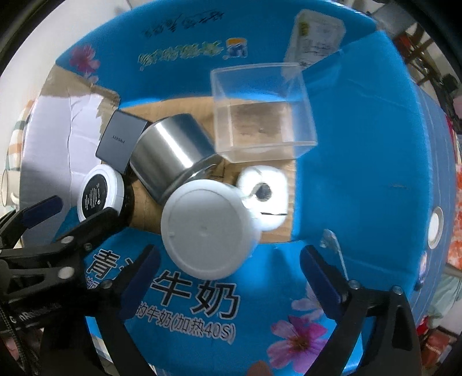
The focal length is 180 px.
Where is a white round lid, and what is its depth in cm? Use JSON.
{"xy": [209, 231], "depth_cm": 11.3}
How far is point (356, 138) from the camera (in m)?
0.100
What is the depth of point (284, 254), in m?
0.147
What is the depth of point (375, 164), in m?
0.086
